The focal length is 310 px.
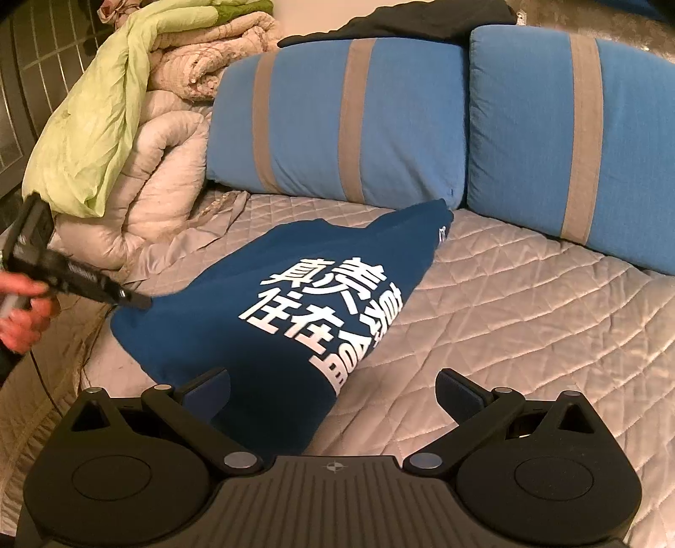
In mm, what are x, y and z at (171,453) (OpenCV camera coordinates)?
(-34, 34, 54)

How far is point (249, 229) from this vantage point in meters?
0.595

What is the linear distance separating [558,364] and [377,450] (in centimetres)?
19.9

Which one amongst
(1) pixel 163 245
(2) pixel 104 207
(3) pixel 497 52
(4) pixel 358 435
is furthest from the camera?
(1) pixel 163 245

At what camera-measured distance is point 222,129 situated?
1.996ft

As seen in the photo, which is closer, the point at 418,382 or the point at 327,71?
the point at 418,382

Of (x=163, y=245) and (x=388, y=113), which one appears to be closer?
(x=388, y=113)

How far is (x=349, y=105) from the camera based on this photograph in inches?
18.67

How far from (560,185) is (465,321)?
0.262 metres

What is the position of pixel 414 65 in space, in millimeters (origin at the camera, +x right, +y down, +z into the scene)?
(132, -379, 406)

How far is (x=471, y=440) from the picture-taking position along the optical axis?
0.062m

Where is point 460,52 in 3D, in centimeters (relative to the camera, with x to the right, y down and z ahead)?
(21.1, -40.6, 37.8)

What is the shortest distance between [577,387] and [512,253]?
219mm

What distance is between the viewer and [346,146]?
19.98 inches

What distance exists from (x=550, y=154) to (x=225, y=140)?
2.079 feet

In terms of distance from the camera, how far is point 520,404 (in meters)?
0.075

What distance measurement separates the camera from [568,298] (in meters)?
0.311

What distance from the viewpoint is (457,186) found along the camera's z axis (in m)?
0.457

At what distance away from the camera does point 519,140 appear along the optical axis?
35.8 cm

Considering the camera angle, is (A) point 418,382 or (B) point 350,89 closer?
(A) point 418,382

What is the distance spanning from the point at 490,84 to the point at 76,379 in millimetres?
809

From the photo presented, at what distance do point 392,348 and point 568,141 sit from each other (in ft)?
1.242

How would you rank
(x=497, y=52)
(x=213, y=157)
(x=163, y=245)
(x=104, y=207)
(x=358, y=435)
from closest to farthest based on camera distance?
(x=358, y=435), (x=497, y=52), (x=104, y=207), (x=163, y=245), (x=213, y=157)
